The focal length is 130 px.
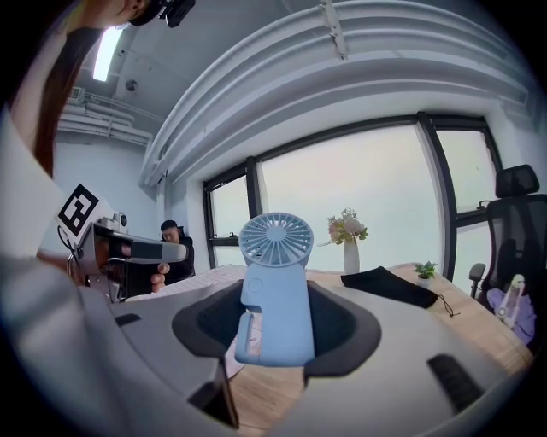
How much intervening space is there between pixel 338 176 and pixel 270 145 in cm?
68.1

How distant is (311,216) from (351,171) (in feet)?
1.654

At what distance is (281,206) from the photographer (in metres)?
1.259

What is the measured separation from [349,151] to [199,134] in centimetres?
138.6

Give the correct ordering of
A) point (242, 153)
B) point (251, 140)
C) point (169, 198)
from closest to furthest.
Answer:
point (251, 140) → point (242, 153) → point (169, 198)

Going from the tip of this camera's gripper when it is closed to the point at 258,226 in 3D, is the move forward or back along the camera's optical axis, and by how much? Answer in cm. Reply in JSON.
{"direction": "forward", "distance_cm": 2.1}

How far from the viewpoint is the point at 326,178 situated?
1.037 meters

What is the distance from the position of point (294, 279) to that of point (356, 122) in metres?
1.279

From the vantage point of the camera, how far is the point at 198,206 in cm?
167.9

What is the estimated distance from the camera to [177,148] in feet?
3.717

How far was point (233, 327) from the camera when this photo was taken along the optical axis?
79 mm

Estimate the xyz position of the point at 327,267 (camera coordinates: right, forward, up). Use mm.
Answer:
(453, 1054, -428)

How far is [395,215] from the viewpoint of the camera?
779 millimetres

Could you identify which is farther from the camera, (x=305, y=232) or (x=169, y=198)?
(x=169, y=198)

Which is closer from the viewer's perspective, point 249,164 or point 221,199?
point 249,164

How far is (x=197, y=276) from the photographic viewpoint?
0.788 metres

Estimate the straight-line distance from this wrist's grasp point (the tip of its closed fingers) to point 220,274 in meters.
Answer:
0.877

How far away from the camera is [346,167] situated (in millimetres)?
947

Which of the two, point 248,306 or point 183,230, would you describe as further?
point 183,230

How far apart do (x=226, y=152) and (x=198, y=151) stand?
0.547 metres

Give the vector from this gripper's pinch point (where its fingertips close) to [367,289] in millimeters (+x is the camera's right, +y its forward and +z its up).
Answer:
(361, 300, -224)

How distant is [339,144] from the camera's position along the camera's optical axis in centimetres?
95.8

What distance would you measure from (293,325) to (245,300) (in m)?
0.040

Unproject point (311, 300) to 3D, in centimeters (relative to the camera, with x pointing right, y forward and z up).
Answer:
(2.7, 8.9, -6.3)

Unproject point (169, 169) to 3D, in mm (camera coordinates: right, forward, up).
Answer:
(-1602, 1555, 748)

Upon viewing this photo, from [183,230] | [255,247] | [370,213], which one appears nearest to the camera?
[255,247]

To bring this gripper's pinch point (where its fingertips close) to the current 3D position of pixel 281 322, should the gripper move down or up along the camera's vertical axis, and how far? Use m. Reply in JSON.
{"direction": "down", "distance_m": 0.021}
